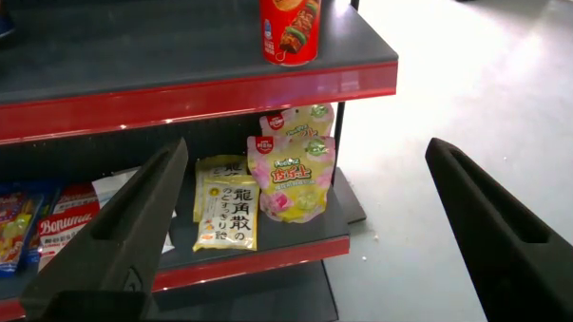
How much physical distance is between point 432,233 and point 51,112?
1315 millimetres

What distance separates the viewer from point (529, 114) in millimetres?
1794

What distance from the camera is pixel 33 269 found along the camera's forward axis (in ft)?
2.043

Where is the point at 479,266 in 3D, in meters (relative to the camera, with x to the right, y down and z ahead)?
(0.057, 0.031, 0.094)

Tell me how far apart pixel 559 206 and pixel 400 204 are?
697 millimetres

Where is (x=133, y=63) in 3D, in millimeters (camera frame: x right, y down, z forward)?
(-178, -114, 365)

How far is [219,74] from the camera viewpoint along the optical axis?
1.114 ft

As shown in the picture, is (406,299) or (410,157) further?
(410,157)

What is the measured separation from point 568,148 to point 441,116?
0.614m

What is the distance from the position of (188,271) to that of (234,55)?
0.457m

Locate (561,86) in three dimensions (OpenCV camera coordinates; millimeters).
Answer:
(1673, -453, 1945)

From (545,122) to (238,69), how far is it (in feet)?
6.718

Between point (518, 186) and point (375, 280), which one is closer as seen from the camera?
point (375, 280)

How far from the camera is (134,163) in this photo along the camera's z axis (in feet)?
2.592

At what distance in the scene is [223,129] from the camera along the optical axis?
30.68 inches

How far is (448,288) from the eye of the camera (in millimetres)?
1132

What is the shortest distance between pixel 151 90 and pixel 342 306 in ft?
3.305

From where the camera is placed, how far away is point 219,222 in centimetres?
67.4

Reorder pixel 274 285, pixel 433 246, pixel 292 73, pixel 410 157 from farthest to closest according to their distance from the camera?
pixel 410 157
pixel 433 246
pixel 274 285
pixel 292 73

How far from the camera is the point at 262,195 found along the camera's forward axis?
676mm

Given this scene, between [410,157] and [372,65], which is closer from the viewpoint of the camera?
[372,65]

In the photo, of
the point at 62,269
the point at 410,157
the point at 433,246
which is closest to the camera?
the point at 62,269

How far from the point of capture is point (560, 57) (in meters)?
2.145
